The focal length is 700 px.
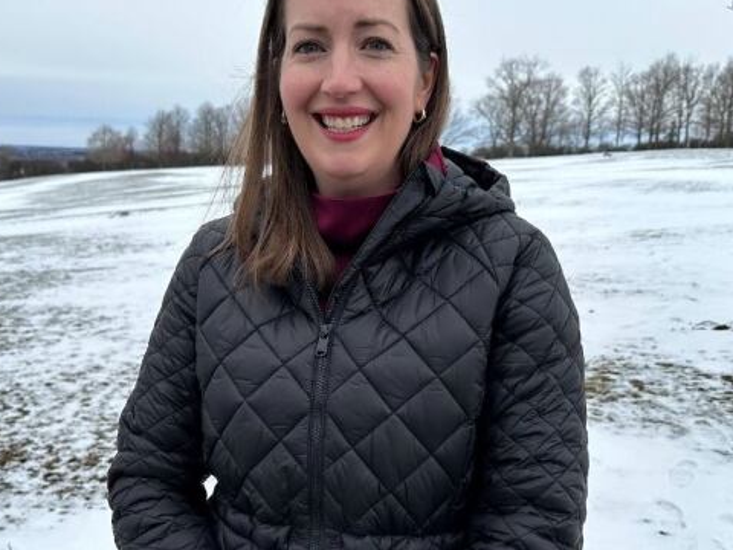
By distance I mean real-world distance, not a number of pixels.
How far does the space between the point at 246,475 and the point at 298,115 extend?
0.93 m

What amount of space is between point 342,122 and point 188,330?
2.32 feet

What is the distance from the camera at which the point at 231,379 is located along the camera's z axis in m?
1.78

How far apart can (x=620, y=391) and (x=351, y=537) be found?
18.7 ft

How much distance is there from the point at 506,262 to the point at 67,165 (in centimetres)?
7599

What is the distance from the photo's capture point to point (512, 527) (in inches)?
65.5

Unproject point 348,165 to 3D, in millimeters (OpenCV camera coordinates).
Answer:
(-45, -272, 1728)

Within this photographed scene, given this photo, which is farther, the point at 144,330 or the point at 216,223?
the point at 144,330

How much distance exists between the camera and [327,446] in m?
1.72

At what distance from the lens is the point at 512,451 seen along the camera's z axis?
1.68 metres

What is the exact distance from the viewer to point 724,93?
7955 centimetres

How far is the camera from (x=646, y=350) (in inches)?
321

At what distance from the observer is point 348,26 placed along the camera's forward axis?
170 cm

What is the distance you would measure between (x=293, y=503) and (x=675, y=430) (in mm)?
4977

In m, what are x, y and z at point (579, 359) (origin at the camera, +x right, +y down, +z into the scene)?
(0.51, 0.20, 1.76)

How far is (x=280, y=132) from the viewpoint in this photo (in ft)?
6.46

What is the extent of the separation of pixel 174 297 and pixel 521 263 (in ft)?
3.09

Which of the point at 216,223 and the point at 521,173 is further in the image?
the point at 521,173

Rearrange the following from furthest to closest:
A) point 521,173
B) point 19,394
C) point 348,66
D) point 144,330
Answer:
point 521,173, point 144,330, point 19,394, point 348,66

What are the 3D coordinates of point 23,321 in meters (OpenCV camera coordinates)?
(-5.45, 0.74, 10.72)

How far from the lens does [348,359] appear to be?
1.73 meters

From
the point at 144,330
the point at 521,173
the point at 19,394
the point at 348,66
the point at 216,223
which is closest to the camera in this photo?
the point at 348,66
